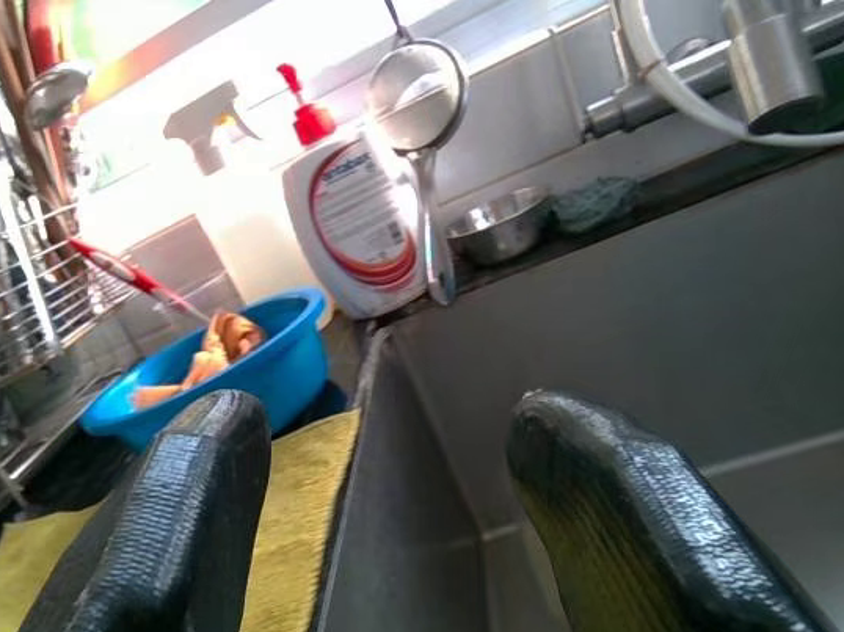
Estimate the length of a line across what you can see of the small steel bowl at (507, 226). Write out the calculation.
Real span ≈ 7.4 cm
Opposite edges: (454, 249), (549, 209)
Apparent span = √((549 - 454)² + (249 - 209)²) = 103 px
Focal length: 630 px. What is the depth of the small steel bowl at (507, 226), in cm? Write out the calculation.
Distance = focal length × real span / apparent span = 630 × 7.4 / 103 = 45.3 cm
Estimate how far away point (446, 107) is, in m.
0.456
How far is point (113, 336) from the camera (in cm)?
60.0
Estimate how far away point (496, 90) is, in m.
0.475
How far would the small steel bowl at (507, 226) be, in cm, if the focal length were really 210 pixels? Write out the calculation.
Distance = focal length × real span / apparent span = 210 × 7.4 / 103 = 15.1 cm
